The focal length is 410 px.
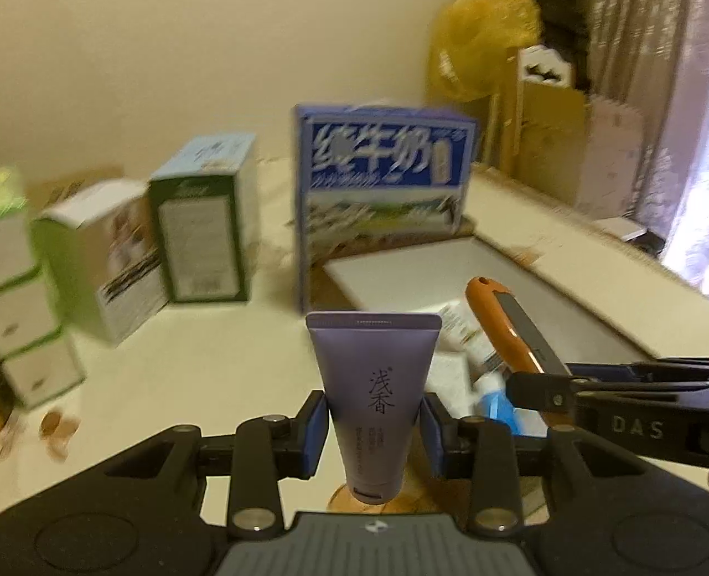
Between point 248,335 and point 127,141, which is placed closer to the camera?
point 248,335

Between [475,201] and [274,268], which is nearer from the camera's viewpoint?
[274,268]

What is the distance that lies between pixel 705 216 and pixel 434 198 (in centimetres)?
150.5

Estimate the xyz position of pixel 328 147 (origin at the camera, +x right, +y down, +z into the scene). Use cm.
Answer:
(-3.2, -16.5, 46.7)

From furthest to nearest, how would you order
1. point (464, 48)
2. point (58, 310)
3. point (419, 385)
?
point (464, 48)
point (58, 310)
point (419, 385)

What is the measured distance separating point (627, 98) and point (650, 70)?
0.19 meters

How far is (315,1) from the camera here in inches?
41.33

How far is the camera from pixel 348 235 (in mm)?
533

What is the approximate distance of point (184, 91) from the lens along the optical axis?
1014 millimetres

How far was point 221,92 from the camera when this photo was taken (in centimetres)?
107.3

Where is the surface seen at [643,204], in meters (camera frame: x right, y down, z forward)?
(1.281, -0.387, 1.488)

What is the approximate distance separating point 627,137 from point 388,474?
1.41 metres

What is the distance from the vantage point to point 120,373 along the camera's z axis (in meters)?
0.46

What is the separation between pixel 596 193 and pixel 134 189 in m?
1.23

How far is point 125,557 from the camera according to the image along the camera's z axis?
4.5 centimetres

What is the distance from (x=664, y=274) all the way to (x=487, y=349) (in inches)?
26.60

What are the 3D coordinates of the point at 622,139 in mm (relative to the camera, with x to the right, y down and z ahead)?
(853, -489, 1063)

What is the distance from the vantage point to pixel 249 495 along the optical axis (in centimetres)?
6.8

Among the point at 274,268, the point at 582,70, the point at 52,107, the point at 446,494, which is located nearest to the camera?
the point at 446,494

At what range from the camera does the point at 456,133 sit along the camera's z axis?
1.622ft

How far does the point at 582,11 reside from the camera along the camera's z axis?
141.0cm

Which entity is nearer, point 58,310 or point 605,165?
point 58,310

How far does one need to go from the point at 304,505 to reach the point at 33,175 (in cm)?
113.9
